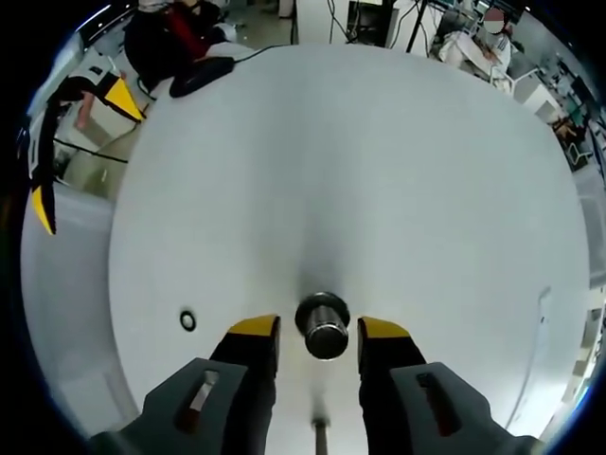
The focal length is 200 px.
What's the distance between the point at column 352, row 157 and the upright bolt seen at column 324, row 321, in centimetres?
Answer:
14.1 centimetres.
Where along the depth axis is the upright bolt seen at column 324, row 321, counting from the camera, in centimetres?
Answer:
7.8 centimetres.
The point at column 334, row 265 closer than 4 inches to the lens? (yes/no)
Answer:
No.
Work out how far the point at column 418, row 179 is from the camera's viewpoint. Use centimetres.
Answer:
16.3 centimetres.
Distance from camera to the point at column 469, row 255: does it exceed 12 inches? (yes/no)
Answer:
No.
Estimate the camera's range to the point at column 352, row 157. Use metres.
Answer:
0.169 metres.
